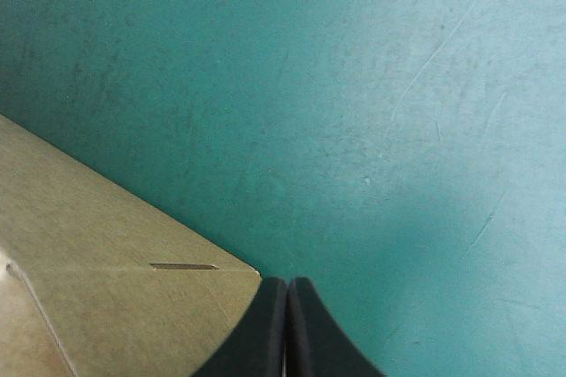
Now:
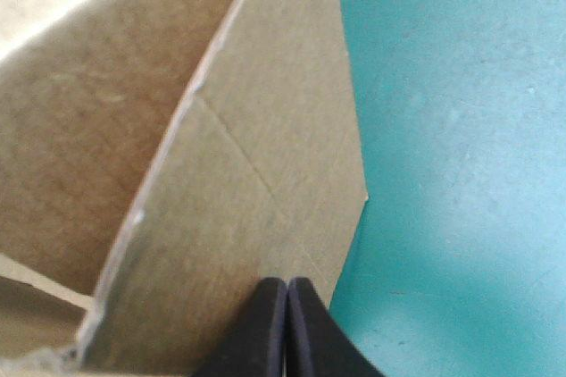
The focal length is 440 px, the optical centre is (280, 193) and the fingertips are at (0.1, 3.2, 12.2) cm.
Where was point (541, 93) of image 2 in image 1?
[375, 182]
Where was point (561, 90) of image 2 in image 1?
[390, 180]
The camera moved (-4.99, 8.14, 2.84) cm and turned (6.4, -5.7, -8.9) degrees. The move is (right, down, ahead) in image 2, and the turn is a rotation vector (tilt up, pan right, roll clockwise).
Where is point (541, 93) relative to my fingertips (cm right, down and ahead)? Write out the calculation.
In image 1: (375, 182)
Lens distortion: small
With the camera's turn undone = (375, 182) rotated by (-6.4, 5.7, 8.9) degrees = (419, 250)
Parallax in y = 250 - 93 = 157 px
Pixels from centre = 250 - 193 = 57 px
Depth = (focal length * move down - pixels from centre * move ahead) / parallax = (440 * 8.14 - 57 * 2.84) / 157 = (3581.6 - 161.88) / 157 = 3419.72 / 157 = 21.8 cm
Right of the camera = (x - centre x) * depth / focal length = (541 - 280) * 21.8 / 440 = 12.9 cm
Down from the camera = (y - centre y) * depth / focal length = (93 - 193) * 21.8 / 440 = -5.0 cm
Offset = (right, down, depth) - fingertips = (12.9, -5.0, 21.8) - (0.1, 3.2, 12.2) = (12.8, -8.2, 9.6) cm
Between the fingers? no
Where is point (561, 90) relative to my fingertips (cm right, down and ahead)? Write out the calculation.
In image 1: (390, 180)
Lens distortion: small
With the camera's turn undone = (390, 180) rotated by (-6.4, 5.7, 8.9) degrees = (435, 251)
Parallax in y = 251 - 90 = 161 px
Pixels from centre = 251 - 193 = 58 px
Depth = (focal length * move down - pixels from centre * move ahead) / parallax = (440 * 8.14 - 58 * 2.84) / 161 = (3581.6 - 164.72) / 161 = 3416.88 / 161 = 21.2 cm
Right of the camera: about 13.4 cm
Down from the camera: about -4.9 cm
Offset = (right, down, depth) - fingertips = (13.4, -4.9, 21.2) - (0.1, 3.2, 12.2) = (13.3, -8.1, 9.0) cm
Between the fingers? no
